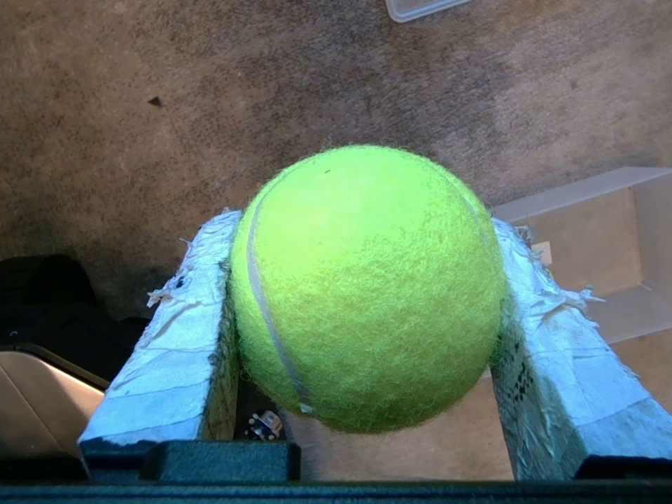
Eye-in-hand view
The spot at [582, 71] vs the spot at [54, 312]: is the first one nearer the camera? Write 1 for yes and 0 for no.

0

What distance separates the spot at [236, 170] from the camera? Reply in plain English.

Around 515 mm.

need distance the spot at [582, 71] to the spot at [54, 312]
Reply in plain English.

Approximately 565 mm.

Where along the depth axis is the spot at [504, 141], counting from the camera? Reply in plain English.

Approximately 510 mm.

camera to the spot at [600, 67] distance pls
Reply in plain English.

It's 488 mm away.

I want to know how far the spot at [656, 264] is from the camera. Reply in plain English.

538 mm, roughly.

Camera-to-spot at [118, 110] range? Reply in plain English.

Looks like 492 mm.

